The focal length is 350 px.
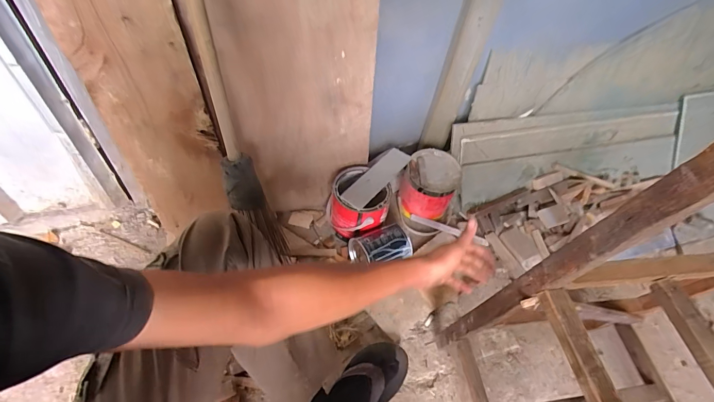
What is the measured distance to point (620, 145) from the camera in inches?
45.11

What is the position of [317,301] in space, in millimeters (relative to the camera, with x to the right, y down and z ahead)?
(-46, 115, 395)

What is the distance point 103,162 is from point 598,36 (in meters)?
1.500

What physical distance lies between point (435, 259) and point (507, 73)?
0.705m

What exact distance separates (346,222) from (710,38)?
1217 millimetres

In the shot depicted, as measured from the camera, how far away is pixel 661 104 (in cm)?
117.2

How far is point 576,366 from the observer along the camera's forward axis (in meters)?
0.397

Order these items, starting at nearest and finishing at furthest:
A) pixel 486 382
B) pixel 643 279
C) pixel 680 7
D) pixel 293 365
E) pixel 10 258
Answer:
pixel 10 258
pixel 643 279
pixel 293 365
pixel 486 382
pixel 680 7

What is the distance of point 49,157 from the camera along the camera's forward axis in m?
0.818

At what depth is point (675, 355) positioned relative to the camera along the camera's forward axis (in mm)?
843

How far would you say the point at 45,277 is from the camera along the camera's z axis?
0.732ft

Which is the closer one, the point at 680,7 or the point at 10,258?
the point at 10,258

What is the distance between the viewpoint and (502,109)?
1.016 m

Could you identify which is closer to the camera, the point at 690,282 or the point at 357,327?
the point at 690,282

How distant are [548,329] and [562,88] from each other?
27.14 inches

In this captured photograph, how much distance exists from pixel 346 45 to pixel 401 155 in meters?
0.327

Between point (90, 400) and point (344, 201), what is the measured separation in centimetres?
57.6

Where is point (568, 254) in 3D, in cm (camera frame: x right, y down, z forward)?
(24.5, 6.2, 40.0)

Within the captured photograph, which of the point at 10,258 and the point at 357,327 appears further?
the point at 357,327

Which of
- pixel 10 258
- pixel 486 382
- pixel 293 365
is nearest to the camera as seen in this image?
pixel 10 258

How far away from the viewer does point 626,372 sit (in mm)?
816

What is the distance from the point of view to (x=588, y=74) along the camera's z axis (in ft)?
3.335

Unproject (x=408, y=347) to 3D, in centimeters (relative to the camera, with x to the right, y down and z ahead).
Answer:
(11.9, 33.6, 79.4)
